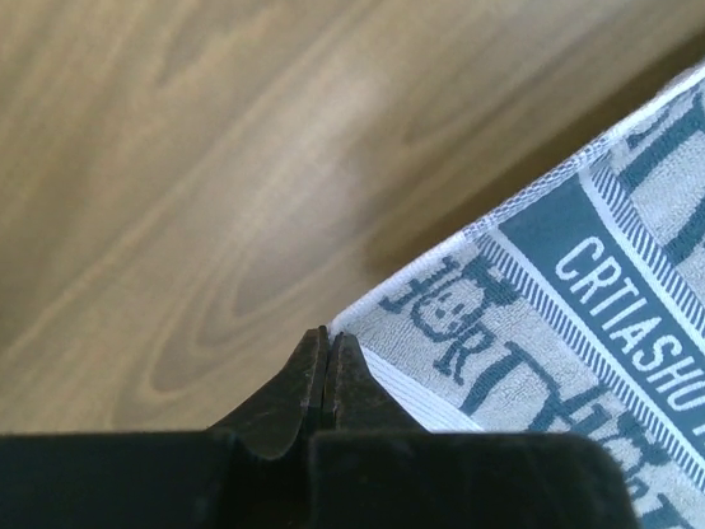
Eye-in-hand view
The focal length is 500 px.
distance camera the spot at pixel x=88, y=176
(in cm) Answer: 18.9 centimetres
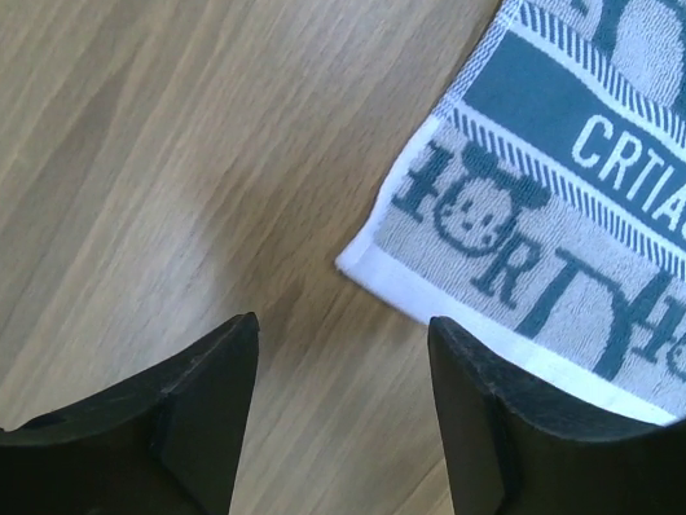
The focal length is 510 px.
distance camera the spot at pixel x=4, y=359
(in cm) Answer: 16.9 centimetres
